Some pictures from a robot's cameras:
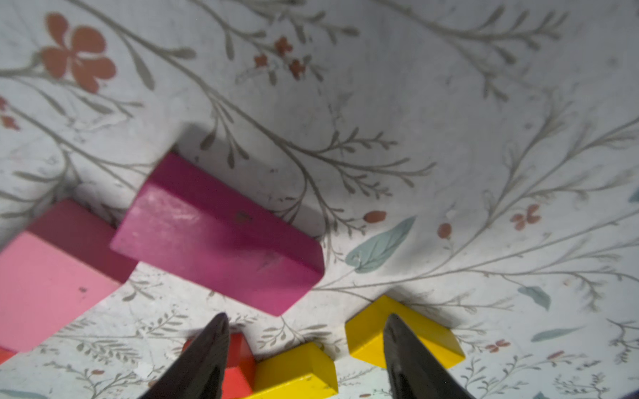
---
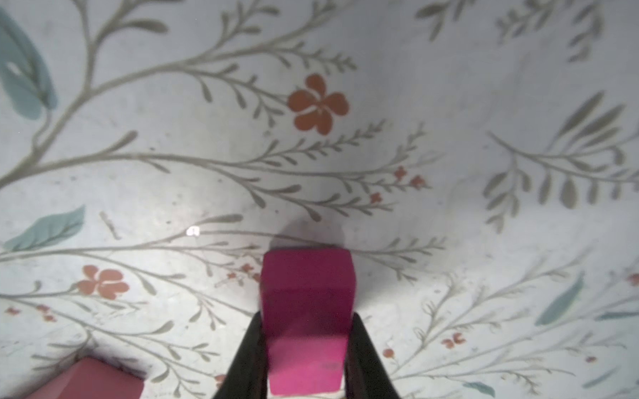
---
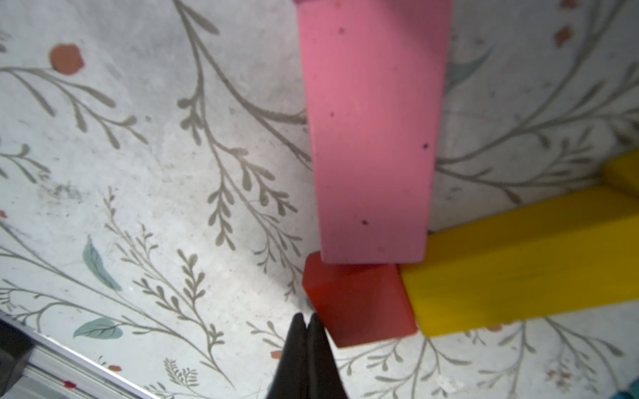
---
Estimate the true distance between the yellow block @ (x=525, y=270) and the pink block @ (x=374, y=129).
5.6cm
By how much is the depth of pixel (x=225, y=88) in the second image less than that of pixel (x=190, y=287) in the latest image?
4.4cm
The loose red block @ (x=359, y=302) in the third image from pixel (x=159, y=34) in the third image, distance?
9.0cm
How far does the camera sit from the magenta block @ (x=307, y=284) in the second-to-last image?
7.4cm
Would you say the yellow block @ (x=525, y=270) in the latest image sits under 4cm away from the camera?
no
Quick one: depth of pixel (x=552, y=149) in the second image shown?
7.9cm
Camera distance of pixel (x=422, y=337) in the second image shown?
12.1cm
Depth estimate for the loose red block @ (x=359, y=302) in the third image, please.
7.5cm
